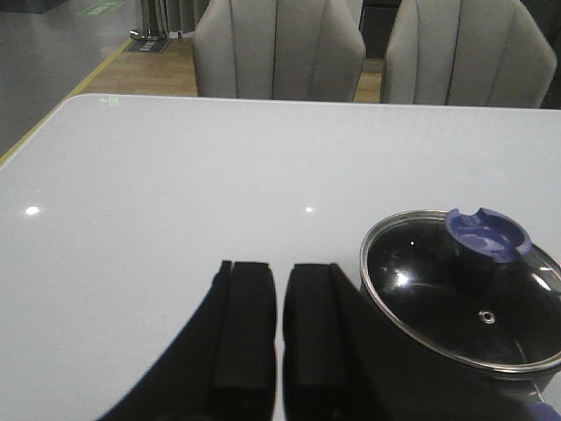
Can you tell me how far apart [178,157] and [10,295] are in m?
0.30

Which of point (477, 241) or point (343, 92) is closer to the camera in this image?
point (477, 241)

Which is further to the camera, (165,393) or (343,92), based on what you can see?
(343,92)

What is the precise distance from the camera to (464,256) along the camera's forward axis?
1.071 feet

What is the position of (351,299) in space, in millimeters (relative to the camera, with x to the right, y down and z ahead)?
(16, 24, 96)

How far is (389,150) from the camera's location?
71.6cm

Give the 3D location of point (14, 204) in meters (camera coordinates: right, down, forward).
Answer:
(-0.336, 0.017, 0.546)

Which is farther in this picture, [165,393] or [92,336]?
[92,336]

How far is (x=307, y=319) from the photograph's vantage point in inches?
3.66

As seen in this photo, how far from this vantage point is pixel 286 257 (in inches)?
19.25

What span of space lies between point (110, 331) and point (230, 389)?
0.37 m

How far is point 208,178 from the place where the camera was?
2.031 feet

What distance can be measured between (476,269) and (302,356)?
0.29m

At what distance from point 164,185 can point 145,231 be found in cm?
10.1

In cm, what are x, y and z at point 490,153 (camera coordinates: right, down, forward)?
(35.0, -6.4, 72.4)

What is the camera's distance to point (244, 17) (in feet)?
4.02

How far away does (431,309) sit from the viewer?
0.33m

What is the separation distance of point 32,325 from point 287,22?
108.6cm

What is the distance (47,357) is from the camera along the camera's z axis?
371 millimetres

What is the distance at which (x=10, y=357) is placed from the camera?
36.9 cm

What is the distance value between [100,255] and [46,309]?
0.08 m

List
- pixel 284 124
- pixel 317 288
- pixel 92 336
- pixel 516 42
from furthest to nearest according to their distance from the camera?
pixel 516 42 → pixel 284 124 → pixel 92 336 → pixel 317 288

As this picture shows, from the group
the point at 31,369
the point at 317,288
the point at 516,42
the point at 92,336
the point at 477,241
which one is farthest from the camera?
the point at 516,42
